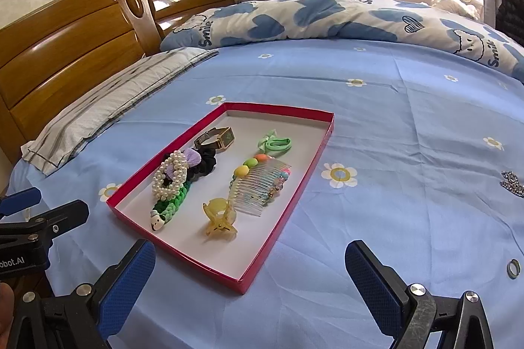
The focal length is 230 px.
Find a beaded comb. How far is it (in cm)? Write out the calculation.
Location: (258, 187)
Opposite edges: (234, 173), (275, 195)
Size in the image = sqrt((275 - 234)**2 + (195 - 173)**2) = 47 px
Physical size ~ 5.7 cm
Distance = focal length * physical size / size in the image = 230 * 5.7 / 47 = 27.9 cm
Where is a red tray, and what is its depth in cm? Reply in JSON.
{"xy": [290, 206], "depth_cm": 22.2}
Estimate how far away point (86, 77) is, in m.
0.752
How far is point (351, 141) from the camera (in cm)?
31.4
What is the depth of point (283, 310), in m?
0.162
